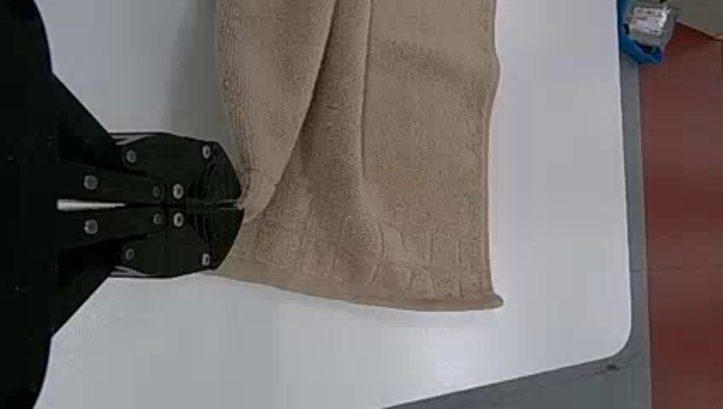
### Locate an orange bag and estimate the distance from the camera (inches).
can't see any orange bag

### Which of these is closer to the viewer: the surface at (582, 65) or the surface at (319, 123)?
the surface at (319, 123)

### How far does the camera sit from the surface at (157, 317)?
8.7 inches

### What distance is the towel seen at (427, 154) from the camera at?
11.7 inches

